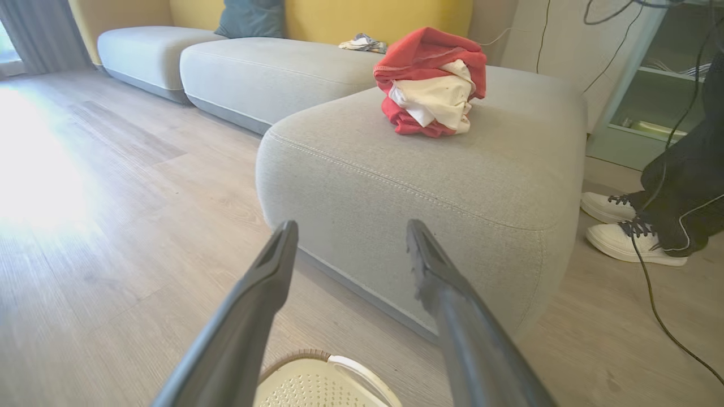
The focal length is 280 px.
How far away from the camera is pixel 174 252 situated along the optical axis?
2.320ft

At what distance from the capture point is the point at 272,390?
1.194 feet

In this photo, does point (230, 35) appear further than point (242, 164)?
Yes

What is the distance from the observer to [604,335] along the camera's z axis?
0.59m

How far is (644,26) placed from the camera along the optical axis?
1.10 m

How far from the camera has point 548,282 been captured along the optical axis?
0.35 metres

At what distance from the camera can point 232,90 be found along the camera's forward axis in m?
1.20

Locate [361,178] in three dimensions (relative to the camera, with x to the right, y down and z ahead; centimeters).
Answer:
(0.2, -2.6, 42.4)

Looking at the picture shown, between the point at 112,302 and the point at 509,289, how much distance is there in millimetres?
771

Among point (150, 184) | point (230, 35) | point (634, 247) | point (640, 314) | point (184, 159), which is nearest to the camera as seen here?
point (640, 314)

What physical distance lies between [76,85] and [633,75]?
3340 mm

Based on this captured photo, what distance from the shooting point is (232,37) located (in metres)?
1.57

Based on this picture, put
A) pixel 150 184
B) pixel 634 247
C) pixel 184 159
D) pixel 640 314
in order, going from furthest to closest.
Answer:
pixel 184 159, pixel 150 184, pixel 634 247, pixel 640 314

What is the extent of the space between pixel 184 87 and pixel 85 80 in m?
1.31

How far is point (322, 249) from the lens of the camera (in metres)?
0.54

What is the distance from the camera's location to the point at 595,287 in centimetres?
69.7

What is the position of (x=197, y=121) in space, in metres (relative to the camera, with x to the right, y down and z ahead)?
(-0.839, -0.378, 1.419)

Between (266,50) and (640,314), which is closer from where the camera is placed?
(640,314)

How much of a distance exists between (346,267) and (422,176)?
23.0 cm

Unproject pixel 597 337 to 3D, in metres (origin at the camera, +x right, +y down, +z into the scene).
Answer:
(0.519, 0.312, 0.582)

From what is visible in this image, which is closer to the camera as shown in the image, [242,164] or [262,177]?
[262,177]

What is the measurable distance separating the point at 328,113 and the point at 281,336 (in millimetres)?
450

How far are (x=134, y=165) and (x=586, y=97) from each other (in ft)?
6.78
